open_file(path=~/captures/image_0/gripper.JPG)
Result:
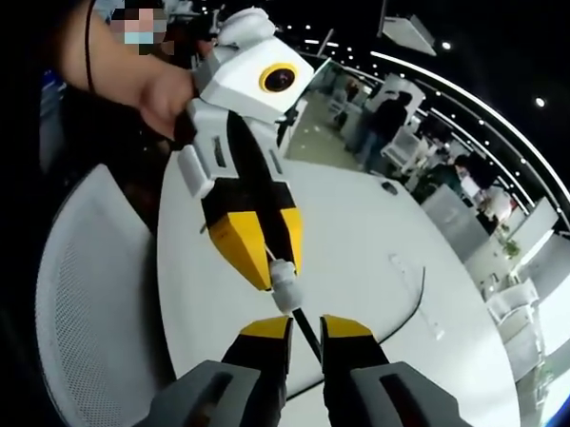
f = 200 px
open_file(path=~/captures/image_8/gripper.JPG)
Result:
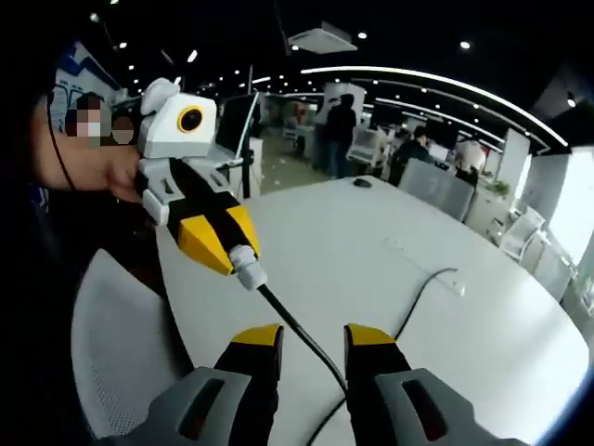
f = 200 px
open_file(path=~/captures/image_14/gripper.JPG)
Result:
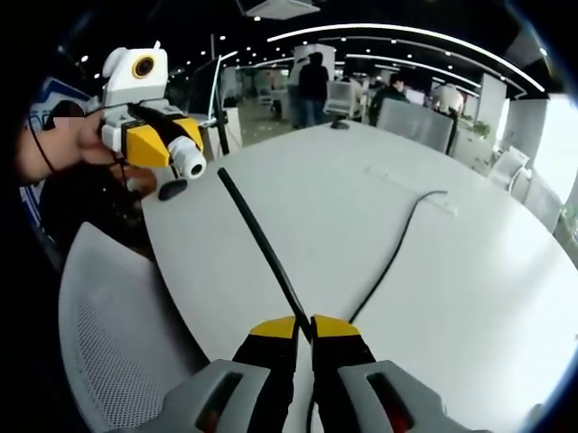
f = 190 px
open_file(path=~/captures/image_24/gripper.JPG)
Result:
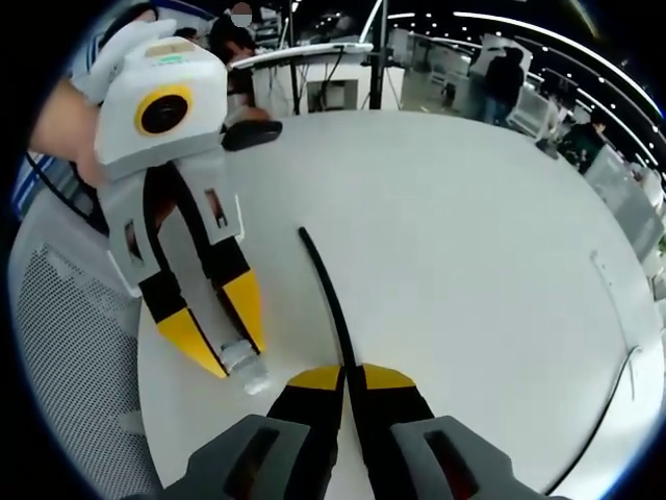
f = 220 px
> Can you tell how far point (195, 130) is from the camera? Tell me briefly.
It's about 3.1 inches away.
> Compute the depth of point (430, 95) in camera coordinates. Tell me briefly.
The camera is 120.5 inches from point (430, 95).
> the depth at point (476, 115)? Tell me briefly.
It's about 82.7 inches away.
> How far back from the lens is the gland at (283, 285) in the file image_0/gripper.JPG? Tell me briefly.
4.5 inches from the camera.
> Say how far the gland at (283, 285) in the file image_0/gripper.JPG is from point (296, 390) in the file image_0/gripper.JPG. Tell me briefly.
Around 9.8 inches.
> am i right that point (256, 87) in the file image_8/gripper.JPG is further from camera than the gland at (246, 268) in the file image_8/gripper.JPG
Yes
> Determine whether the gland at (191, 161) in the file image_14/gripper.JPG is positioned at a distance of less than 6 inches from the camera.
Yes
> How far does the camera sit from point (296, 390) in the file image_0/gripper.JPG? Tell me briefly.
8.6 inches from the camera.
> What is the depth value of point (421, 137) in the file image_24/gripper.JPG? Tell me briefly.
About 12.2 inches from the camera.
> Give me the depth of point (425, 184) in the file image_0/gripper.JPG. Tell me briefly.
It's roughly 78.5 inches from the lens.
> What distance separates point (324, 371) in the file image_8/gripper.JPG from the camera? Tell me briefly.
Depth: 9.9 inches.
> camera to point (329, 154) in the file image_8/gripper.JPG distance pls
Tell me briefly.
123.8 inches or so.
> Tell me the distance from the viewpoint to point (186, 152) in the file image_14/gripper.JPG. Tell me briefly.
Roughly 3.9 inches from the viewpoint.
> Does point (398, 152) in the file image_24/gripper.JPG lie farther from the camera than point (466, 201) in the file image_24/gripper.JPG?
Yes
